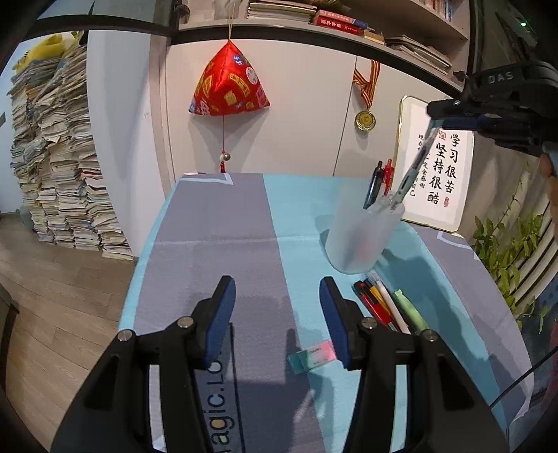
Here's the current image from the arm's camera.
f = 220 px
> i need the depth for the medal at pixel <364, 120>
I need it in centimeters. Format: JSON
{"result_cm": 54.6}
> Based on this photo, what's the distance between the framed calligraphy board at pixel <435, 174> and the table at pixel <216, 251>? I need it in centimeters. Format: JSON
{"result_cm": 40.3}
> What's the front-to-back distance from the table at pixel <216, 251> to the red hanging ornament at pixel <228, 87>, relative to the camera? I need it in centimeters. Format: JSON
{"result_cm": 9.1}
> Which is closer: the red pen at pixel <389, 175>, the framed calligraphy board at pixel <435, 174>? Format: JSON
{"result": "red pen"}
> How far does the frosted pen cup at pixel <362, 237> lie from the point of view of this shot? I need it in centimeters. Format: JSON
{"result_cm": 21.3}
> Could you work out the distance between the frosted pen cup at pixel <362, 237> and the red hanging ornament at pixel <228, 87>? I need it in centimeters. Format: JSON
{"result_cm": 36.8}
> Which one is closer up, the spot at <153, 386> or the spot at <146, 141>? Format: JSON
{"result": "spot at <153, 386>"}
